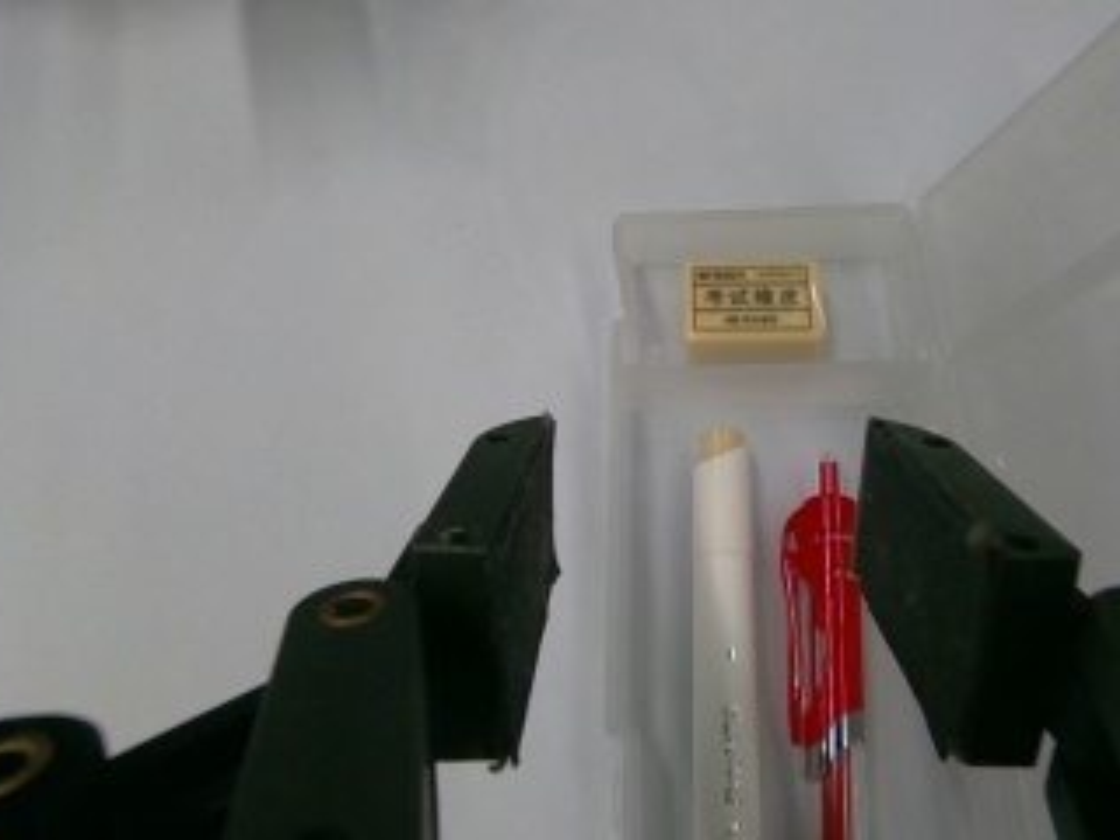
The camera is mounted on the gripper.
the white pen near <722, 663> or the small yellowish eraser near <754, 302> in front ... white pen
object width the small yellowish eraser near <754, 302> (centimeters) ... 3.2
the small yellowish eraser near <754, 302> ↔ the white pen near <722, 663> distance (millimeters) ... 81
